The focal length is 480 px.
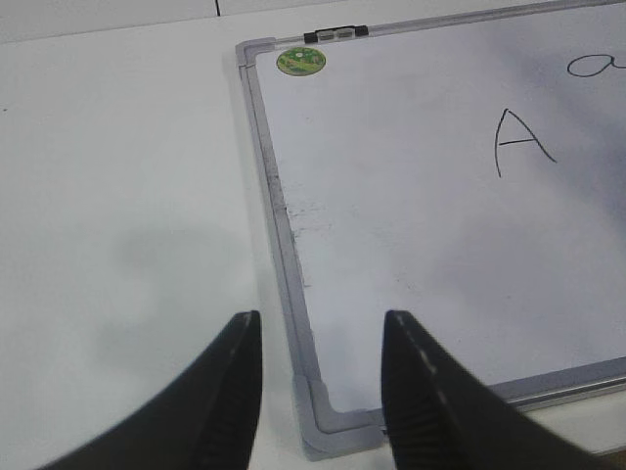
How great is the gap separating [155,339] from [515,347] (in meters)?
0.25

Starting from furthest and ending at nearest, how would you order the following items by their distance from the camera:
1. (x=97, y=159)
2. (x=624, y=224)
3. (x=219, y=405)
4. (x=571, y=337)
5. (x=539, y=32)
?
(x=539, y=32) → (x=97, y=159) → (x=624, y=224) → (x=571, y=337) → (x=219, y=405)

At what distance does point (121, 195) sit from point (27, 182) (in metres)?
0.09

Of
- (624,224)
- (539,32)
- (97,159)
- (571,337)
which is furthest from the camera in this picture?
(539,32)

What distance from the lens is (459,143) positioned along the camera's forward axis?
0.45 meters

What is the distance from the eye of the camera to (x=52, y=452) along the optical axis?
11.71 inches

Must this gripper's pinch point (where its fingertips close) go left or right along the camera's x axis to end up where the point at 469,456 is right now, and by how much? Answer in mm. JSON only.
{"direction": "right", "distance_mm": 18}

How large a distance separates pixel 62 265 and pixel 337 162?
0.25m

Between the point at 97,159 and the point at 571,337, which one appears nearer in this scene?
the point at 571,337

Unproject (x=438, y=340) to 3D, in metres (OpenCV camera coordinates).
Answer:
(0.084, 0.081, 0.324)

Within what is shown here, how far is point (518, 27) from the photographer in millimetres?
575

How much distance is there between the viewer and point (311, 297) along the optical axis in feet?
1.15

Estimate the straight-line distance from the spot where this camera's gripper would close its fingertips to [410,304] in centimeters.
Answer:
23.3

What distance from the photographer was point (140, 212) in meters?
0.42

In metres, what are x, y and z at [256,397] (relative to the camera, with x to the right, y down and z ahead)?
(-0.013, 0.041, 0.112)

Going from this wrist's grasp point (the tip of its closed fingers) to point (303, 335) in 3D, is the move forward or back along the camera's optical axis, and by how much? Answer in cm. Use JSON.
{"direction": "forward", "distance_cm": 21.0}

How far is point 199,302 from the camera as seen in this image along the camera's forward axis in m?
0.36

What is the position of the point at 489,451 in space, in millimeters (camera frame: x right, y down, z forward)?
(23, 31, 64)

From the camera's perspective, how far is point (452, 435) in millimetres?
69

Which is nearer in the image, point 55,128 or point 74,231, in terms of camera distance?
point 74,231

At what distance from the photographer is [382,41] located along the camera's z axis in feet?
1.86

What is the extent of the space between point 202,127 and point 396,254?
0.809ft

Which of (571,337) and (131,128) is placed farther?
(131,128)

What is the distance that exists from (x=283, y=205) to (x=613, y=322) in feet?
0.84

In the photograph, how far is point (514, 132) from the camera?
0.46 metres

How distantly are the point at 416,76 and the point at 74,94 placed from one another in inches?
14.77

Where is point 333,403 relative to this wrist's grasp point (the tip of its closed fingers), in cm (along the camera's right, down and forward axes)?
(1.0, 7.9, 17.9)
